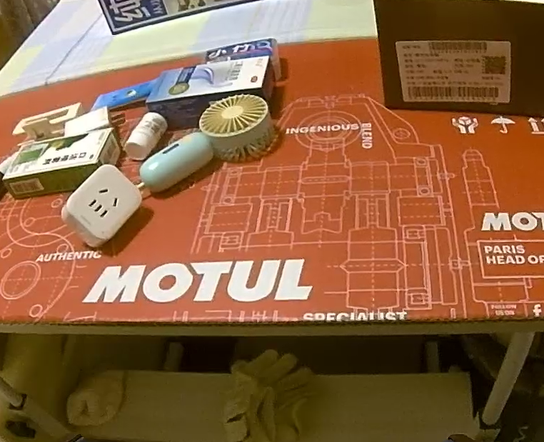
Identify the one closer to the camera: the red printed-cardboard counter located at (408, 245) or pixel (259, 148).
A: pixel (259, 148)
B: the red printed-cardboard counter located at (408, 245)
B
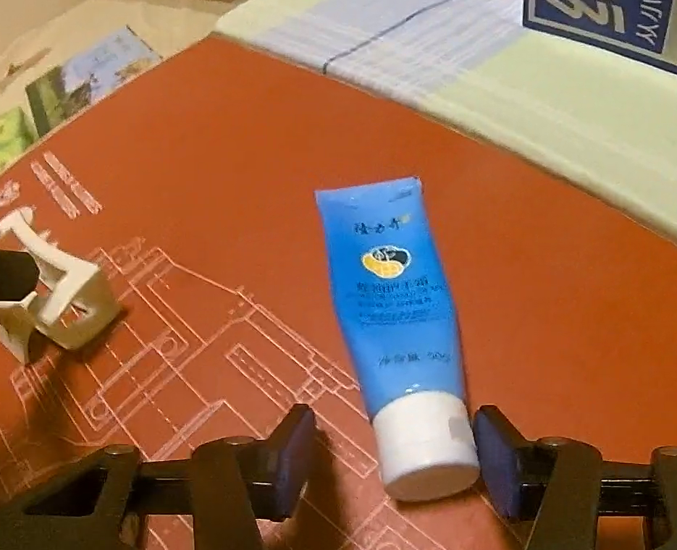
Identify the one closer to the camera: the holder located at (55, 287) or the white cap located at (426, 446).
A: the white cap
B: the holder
A
